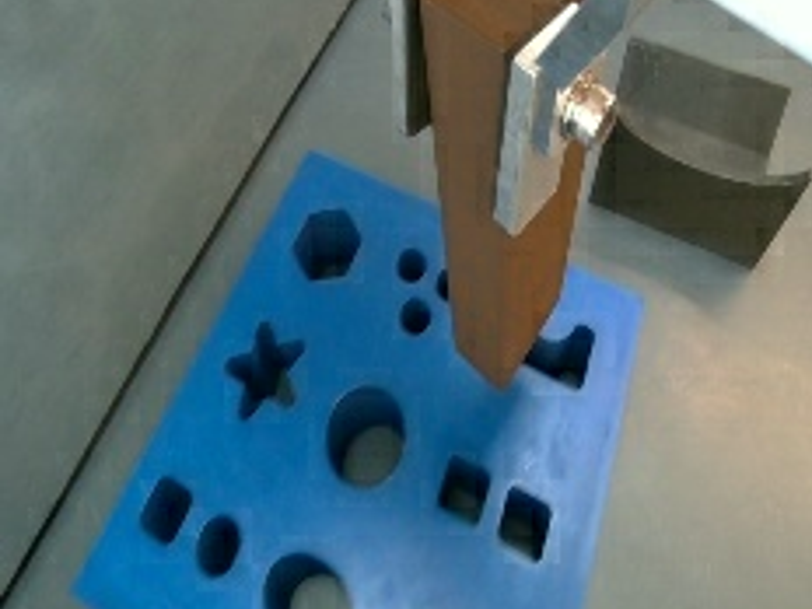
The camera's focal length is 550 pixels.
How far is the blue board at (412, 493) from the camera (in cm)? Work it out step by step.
Actual span ≈ 22.9 cm
Endpoints: (181, 391), (590, 572)
Apparent span = √((590 − 181)² + (572 − 391)²) = 447 px
Distance = focal length × actual span / apparent span = 550 × 22.9 / 447 = 28.2 cm
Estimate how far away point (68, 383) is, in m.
0.333
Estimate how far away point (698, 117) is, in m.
0.423
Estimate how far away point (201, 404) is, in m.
0.303
